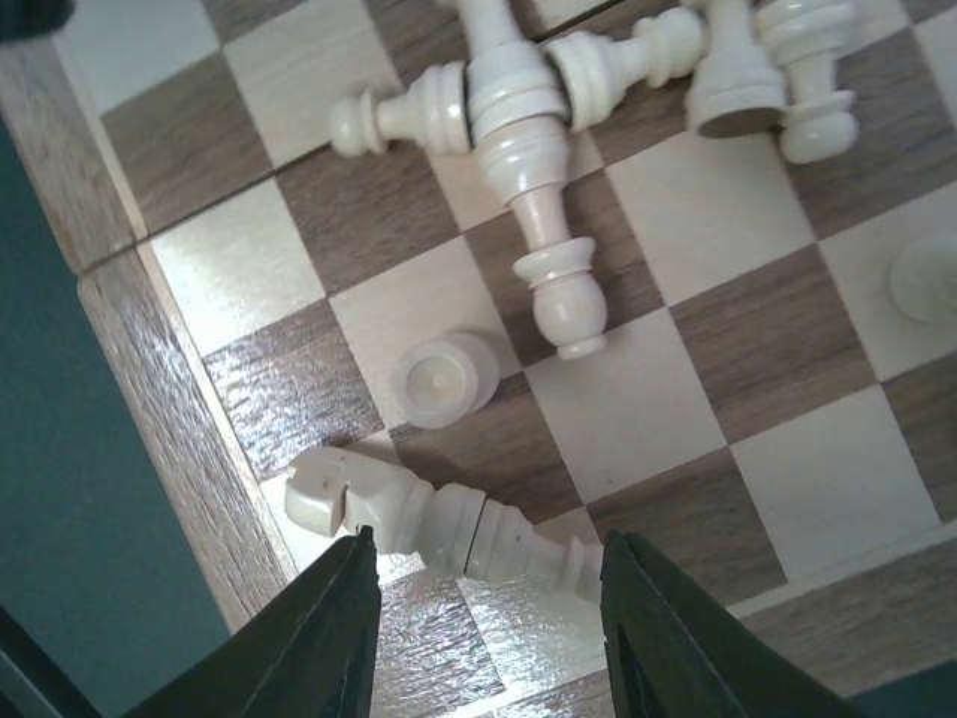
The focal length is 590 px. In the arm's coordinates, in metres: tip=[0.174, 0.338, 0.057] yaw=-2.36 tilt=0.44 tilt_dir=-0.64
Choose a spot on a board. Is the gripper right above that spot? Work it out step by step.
Board: pixel (180, 421)
Spot straight below the gripper: (493, 539)
Offset right in the picture ≈ -0.068 m
Offset up in the picture ≈ 0.020 m
Picture right, in the arm's axes = (cos(yaw), sin(yaw)) = (cos(-2.36), sin(-2.36)) = (-0.710, -0.704)
Picture up, in the arm's axes = (-sin(yaw), cos(yaw)) = (0.704, -0.710)
Move = offset right × picture right + offset up × picture up = -0.068 × (-0.710, -0.704) + 0.020 × (0.704, -0.710) = (0.062, 0.034) m
Target = tip + move = (0.174, 0.338) + (0.062, 0.034) = (0.236, 0.372) m
Distance to move = √(0.062² + 0.034²) = 0.071 m
Lined up (within 0.02 m)? 0.071 ≥ 0.02, so no
